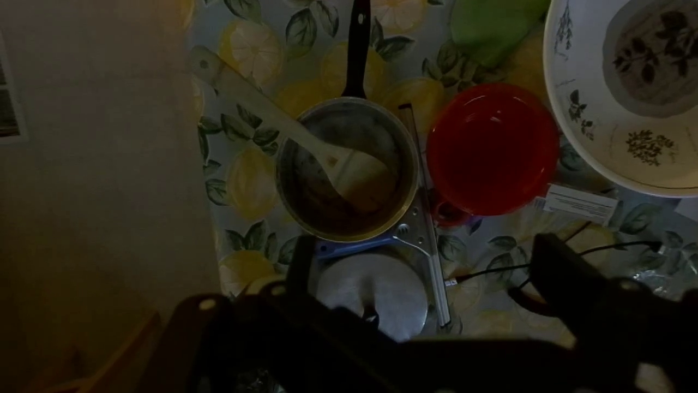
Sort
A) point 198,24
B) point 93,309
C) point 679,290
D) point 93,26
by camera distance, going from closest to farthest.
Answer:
point 198,24, point 679,290, point 93,26, point 93,309

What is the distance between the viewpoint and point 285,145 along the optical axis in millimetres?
445

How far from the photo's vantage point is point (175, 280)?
131.3cm

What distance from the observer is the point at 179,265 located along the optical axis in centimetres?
130.4

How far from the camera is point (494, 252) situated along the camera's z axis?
1.724ft

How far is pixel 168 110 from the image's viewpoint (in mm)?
1214

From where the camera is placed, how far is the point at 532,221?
0.52m

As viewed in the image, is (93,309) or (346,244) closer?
(346,244)

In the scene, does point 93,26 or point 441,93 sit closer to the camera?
point 441,93

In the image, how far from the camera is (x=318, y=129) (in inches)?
19.18

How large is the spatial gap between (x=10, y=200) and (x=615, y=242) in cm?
159.4

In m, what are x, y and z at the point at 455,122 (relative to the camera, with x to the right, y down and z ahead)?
(0.119, -0.087, 0.459)

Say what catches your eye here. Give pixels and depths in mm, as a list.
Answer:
- saucepan (396,129): 451 mm
- blue-handled squeegee (417,228): 499 mm
- pale spatula (302,137): 436 mm

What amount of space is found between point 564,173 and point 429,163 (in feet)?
0.60

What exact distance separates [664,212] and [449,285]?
0.943 ft

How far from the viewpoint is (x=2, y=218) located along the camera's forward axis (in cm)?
126.6

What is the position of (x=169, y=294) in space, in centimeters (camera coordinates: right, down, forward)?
(-60.0, 31.5, 132.1)

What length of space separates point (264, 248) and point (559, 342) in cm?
42.3
